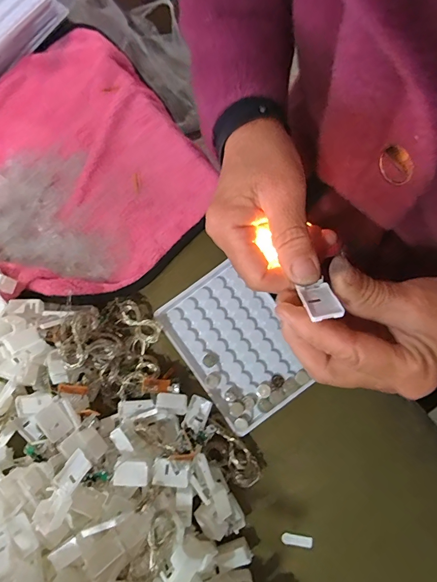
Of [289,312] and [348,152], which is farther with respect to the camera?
[348,152]

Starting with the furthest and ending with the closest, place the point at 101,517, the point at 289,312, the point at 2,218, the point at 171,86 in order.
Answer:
the point at 171,86, the point at 2,218, the point at 101,517, the point at 289,312

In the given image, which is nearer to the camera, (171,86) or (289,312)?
(289,312)

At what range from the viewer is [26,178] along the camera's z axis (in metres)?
0.370

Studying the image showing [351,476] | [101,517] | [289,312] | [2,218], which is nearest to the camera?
[289,312]

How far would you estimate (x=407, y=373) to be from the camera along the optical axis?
220 mm

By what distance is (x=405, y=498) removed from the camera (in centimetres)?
31.1

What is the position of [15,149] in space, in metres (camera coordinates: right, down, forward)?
(-0.204, -0.142, 0.379)

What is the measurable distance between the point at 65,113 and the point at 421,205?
13.55 inches

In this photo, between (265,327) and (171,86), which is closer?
(265,327)

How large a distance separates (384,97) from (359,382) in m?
0.183

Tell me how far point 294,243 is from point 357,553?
0.866 feet

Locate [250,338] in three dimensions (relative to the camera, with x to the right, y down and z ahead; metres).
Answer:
(0.028, 0.042, 0.336)

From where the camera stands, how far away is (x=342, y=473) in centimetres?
32.1

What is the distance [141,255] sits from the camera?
0.353m

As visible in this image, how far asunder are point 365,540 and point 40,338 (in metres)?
0.316

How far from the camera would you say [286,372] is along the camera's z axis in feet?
1.074

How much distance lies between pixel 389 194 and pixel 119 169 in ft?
0.808

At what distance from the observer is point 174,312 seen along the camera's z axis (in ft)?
1.126

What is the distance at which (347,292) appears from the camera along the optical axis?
8.91 inches

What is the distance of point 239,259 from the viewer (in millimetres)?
250

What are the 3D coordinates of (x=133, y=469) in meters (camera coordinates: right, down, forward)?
(-0.063, 0.131, 0.276)

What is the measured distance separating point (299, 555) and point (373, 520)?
6.7cm
